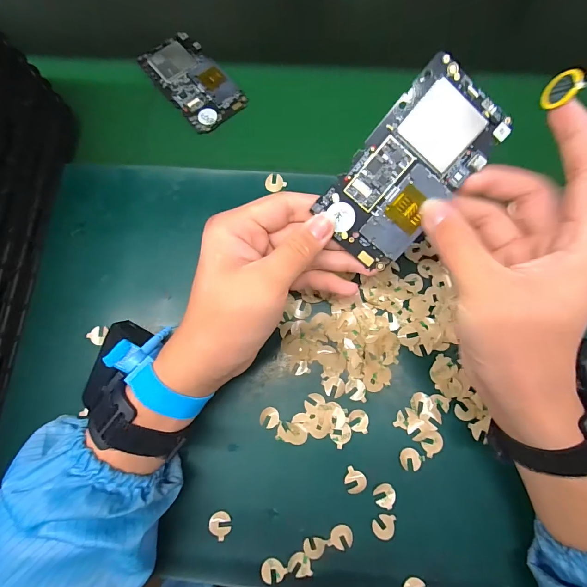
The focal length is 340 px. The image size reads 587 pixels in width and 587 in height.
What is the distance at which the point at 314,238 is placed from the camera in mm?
224

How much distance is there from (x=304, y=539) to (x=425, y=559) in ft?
0.309

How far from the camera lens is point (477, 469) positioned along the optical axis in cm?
27.4

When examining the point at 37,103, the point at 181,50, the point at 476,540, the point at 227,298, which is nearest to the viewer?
the point at 227,298

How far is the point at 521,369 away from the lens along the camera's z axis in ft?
0.612

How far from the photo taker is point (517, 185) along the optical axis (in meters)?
0.220

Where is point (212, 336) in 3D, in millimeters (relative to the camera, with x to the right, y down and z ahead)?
(-49, 26, 208)

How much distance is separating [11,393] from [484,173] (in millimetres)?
422

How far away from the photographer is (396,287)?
0.310 m

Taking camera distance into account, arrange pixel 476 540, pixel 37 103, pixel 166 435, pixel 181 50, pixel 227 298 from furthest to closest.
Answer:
pixel 181 50, pixel 37 103, pixel 476 540, pixel 166 435, pixel 227 298

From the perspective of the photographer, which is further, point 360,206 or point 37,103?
point 37,103

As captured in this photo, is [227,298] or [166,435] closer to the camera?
[227,298]

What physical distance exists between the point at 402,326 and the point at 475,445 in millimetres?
110

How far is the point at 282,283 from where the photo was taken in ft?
0.703

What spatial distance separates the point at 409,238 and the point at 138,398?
0.671 feet

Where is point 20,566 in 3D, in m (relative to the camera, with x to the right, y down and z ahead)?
(-0.170, 0.170, 0.212)

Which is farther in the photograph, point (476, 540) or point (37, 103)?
point (37, 103)

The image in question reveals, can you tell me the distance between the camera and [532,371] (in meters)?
0.186

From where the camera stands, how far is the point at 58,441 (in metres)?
0.238

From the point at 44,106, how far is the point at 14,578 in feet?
1.224

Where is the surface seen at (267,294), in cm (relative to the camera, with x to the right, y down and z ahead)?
(-1.6, 0.0, 21.0)

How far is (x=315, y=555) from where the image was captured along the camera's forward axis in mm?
270

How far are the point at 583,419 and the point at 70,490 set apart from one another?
0.306 m
